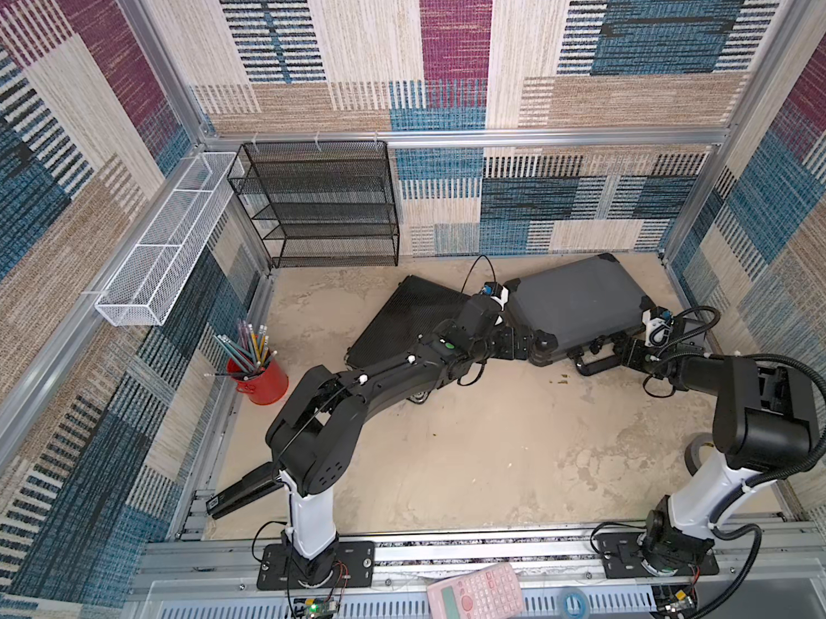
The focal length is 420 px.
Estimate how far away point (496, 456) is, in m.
0.870
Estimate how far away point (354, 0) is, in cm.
75.1
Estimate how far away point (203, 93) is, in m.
0.881
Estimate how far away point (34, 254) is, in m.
0.573
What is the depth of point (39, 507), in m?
0.578
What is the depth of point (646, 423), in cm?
91.4
